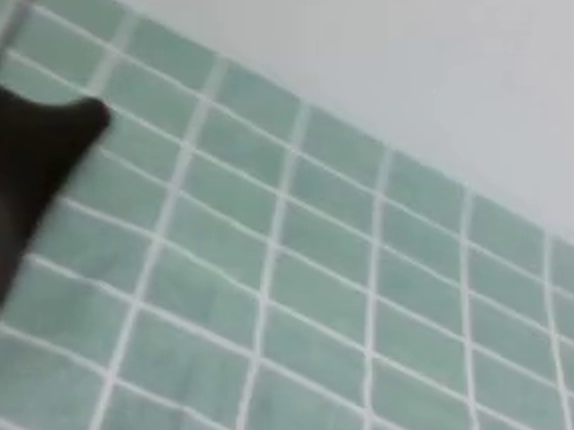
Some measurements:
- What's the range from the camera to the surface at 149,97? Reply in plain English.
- 20.8 in, roughly.
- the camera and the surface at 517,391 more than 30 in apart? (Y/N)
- N
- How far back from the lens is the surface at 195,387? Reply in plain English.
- 15.8 in.
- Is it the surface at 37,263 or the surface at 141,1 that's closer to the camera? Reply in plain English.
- The nearer one is the surface at 37,263.
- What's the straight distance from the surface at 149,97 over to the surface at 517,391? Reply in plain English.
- approx 7.9 in
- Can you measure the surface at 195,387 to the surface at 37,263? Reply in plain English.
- About 2.7 in.
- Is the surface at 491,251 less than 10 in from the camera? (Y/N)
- N
